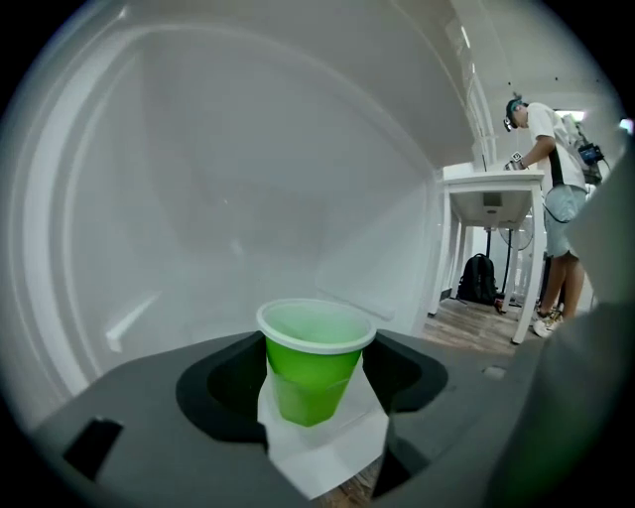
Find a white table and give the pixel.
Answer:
(491, 189)

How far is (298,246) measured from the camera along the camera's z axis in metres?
0.221

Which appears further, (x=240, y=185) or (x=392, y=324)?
(x=240, y=185)

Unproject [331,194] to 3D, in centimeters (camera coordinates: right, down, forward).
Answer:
(2.1, -8.5, 21.1)

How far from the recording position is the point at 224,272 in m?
0.176

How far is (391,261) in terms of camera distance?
0.145m

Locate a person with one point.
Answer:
(551, 149)

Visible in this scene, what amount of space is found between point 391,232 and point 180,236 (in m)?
0.242

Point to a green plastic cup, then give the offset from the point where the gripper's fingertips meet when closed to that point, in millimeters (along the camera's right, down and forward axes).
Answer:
[314,362], offset (-10, -3, -50)

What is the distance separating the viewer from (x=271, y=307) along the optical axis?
3.67 inches

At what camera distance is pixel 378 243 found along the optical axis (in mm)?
158

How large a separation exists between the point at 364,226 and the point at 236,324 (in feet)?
0.729

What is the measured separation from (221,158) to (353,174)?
15.7 cm

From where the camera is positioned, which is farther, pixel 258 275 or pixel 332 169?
pixel 258 275

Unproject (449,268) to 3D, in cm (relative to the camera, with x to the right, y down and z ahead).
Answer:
(113.5, 13.2, 103.6)

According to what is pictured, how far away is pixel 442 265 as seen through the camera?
69.2 cm

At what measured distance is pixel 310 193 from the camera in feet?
0.685

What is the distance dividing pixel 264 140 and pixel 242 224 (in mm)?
105

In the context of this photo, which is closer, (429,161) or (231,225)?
(429,161)

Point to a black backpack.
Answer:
(479,278)

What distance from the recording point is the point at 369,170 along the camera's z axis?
0.143 meters
